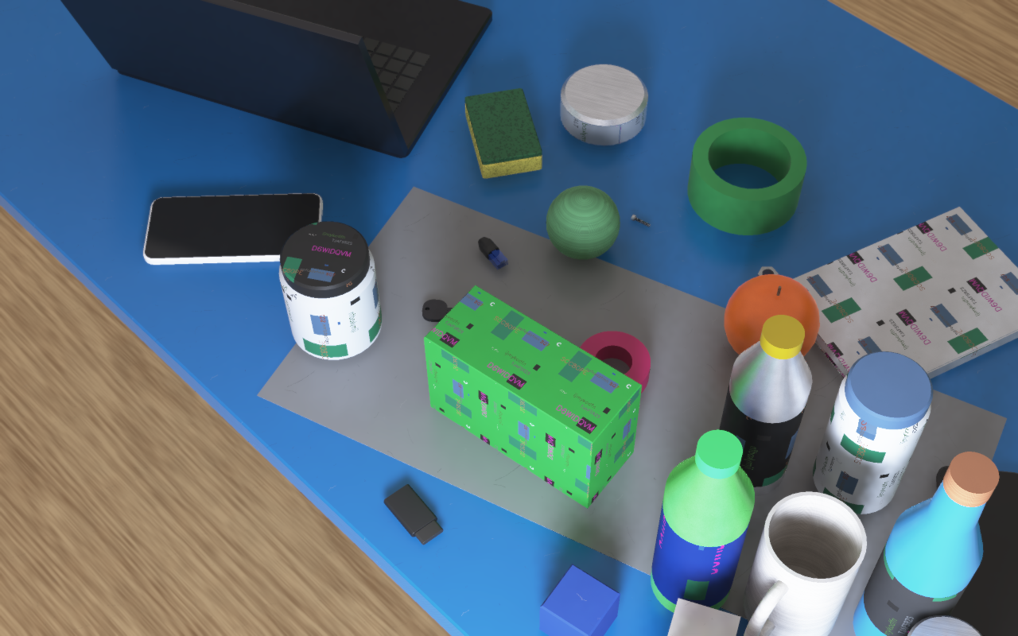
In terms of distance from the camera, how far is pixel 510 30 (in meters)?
1.431

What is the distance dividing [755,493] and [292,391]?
39.7 cm

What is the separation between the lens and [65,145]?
133.7 centimetres

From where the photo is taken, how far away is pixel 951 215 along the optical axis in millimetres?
1255

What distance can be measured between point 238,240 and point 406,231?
0.508 ft

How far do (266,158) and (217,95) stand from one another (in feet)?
0.287

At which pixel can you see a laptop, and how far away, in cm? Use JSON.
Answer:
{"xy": [298, 58], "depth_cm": 119.6}

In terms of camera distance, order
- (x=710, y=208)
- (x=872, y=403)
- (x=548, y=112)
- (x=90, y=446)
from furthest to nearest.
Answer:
(x=90, y=446)
(x=548, y=112)
(x=710, y=208)
(x=872, y=403)

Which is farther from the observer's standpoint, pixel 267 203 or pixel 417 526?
pixel 267 203

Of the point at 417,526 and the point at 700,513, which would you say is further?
the point at 417,526

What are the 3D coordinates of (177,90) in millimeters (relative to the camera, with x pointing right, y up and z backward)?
(-334, 230, -1377)

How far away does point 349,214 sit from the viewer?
128.1 centimetres

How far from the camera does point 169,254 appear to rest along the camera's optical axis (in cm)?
124.3

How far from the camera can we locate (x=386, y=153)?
1.322 m

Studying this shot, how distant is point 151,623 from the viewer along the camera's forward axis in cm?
204.5

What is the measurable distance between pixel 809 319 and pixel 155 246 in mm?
588

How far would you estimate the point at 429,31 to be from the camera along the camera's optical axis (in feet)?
4.638

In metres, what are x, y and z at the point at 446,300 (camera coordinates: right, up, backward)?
(-0.056, 0.016, -1.219)

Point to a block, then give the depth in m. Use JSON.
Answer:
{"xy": [579, 606], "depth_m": 0.997}
